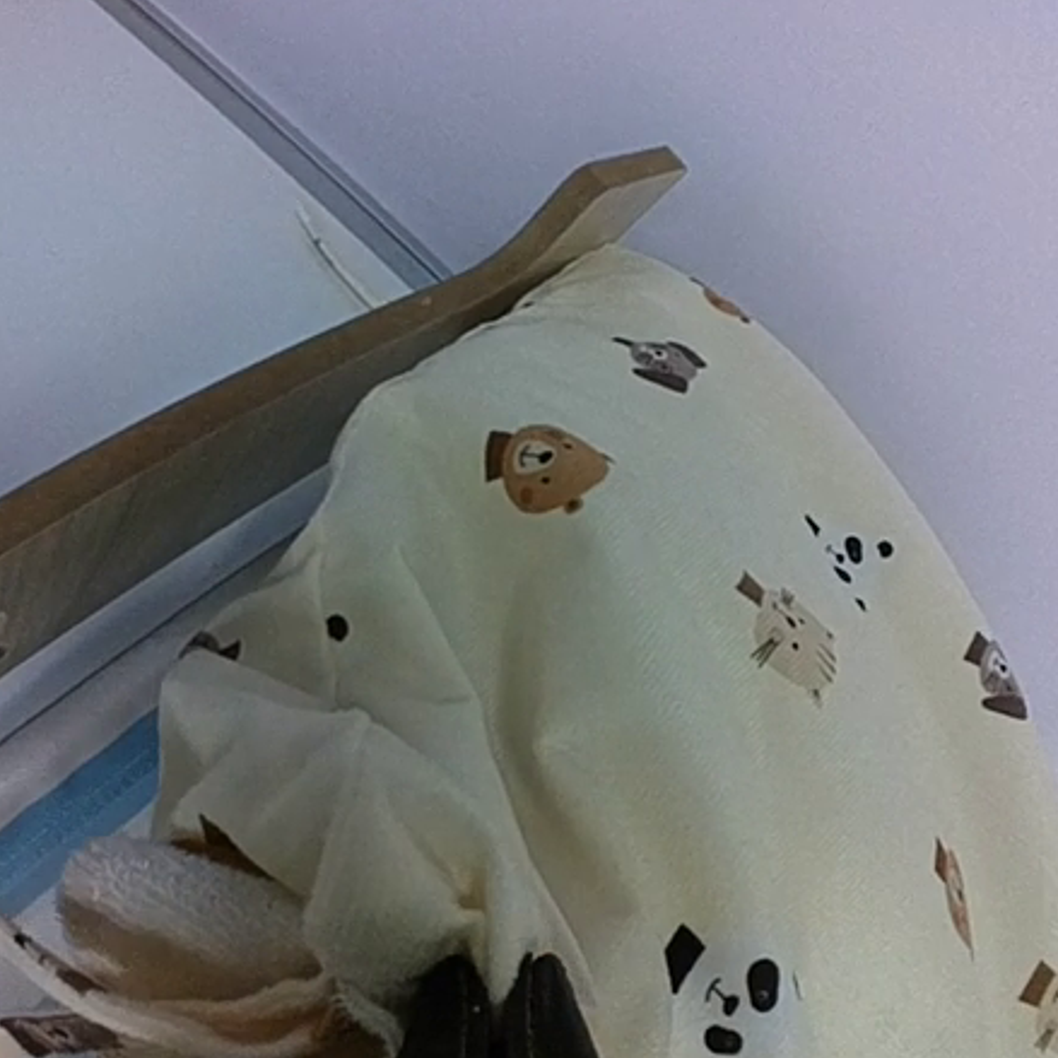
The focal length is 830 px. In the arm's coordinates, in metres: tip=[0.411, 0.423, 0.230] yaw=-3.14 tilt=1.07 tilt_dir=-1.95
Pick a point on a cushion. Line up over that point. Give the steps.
Cushion: at (721, 594)
Going straight down, the gripper lands at: (160, 961)
Offset right in the picture ≈ 0.073 m
Offset up in the picture ≈ 0.083 m
Picture right, in the arm's axes = (cos(yaw), sin(yaw)) = (cos(-3.14), sin(-3.14)) = (-1.000, -0.002)
Picture up, in the arm's axes = (-sin(yaw), cos(yaw)) = (0.002, -1.000)
Move = offset right · picture right + offset up · picture up = 0.073 · (-1.000, -0.002) + 0.083 · (0.002, -1.000) = (-0.073, -0.083) m
Goal = tip + move = (0.411, 0.423) + (-0.073, -0.083) = (0.338, 0.340) m
Distance to move = √((-0.073)² + (-0.083)²) = 0.111 m
Lined up before the move (within 0.02 m)? 0.111 ≥ 0.02, so no
